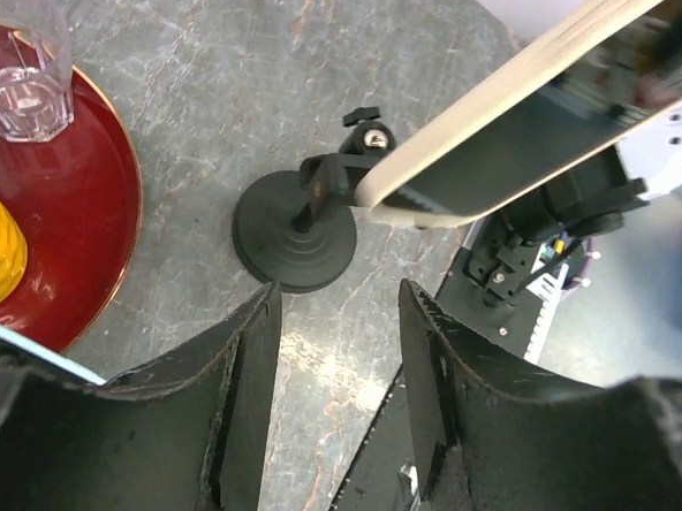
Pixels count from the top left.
State whether the stand @ (x=295, y=238) appears left or right of the gripper. -> left
How far in front of the end effector tip, along its axis, is the stand @ (x=295, y=238), in m? Just the number. -> 0.166
